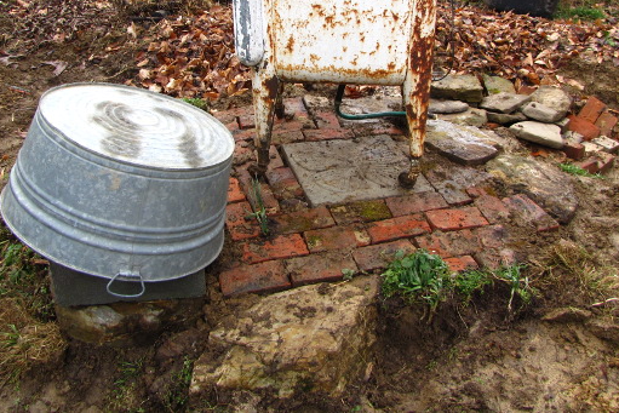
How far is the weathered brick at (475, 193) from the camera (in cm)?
301.7
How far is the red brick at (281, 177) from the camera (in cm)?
307.8
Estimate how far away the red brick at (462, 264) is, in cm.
252.3
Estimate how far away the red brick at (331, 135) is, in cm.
347.9
